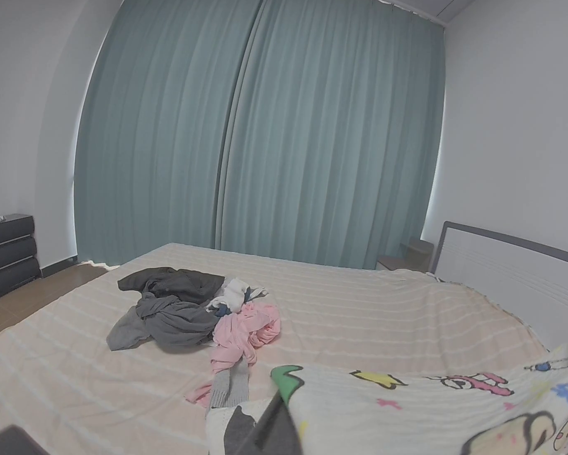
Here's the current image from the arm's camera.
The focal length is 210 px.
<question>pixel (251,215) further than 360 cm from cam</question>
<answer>no</answer>
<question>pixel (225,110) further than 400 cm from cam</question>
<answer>no</answer>
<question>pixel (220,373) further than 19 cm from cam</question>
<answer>yes</answer>
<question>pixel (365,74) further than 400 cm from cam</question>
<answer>no</answer>
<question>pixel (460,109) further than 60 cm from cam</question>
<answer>yes</answer>
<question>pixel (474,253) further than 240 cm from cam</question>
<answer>no</answer>
